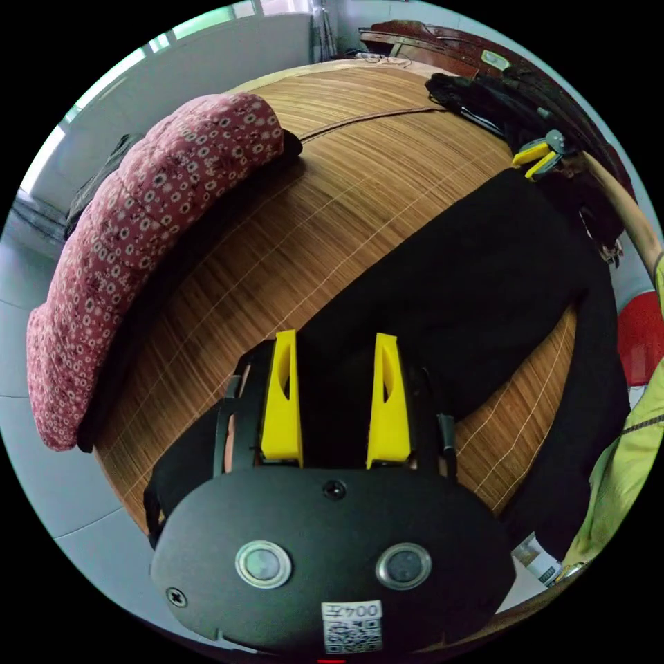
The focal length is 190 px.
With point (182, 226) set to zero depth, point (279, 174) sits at 61 mm.
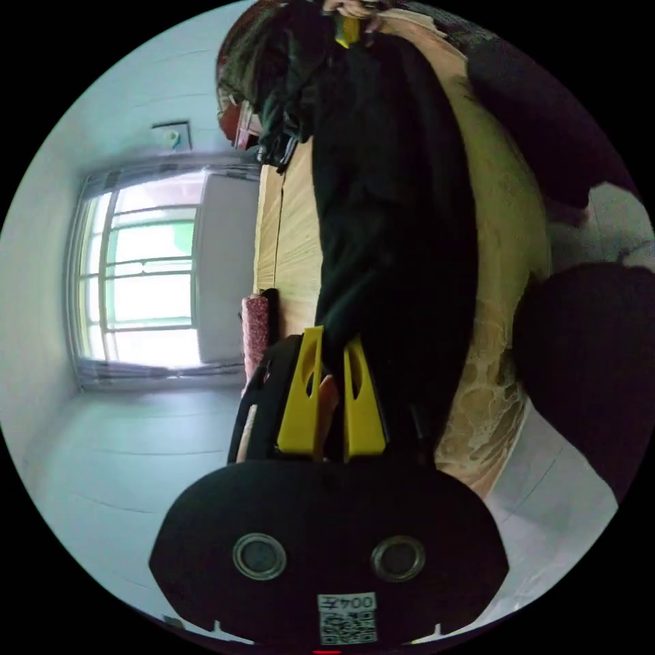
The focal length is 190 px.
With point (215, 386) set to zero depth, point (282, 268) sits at -1501 mm.
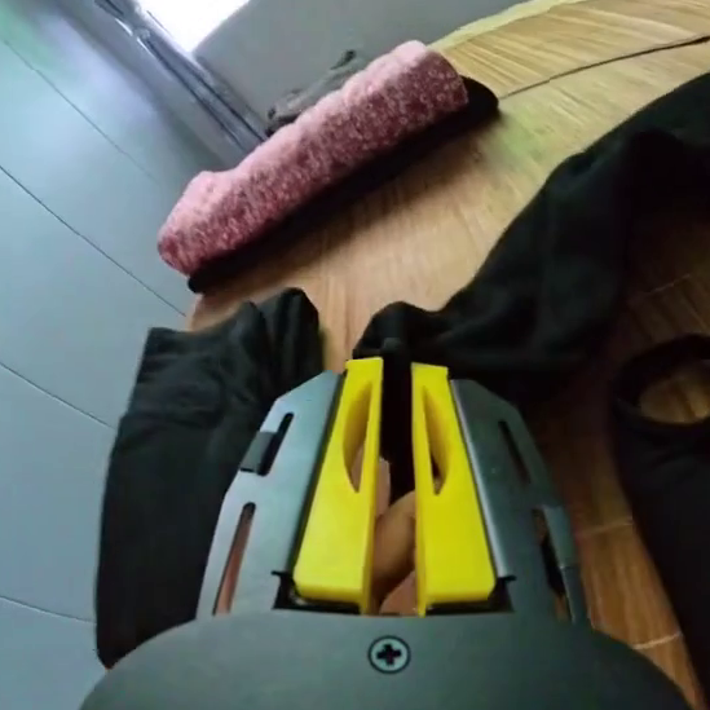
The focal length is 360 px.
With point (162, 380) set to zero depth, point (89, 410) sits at 579 mm.
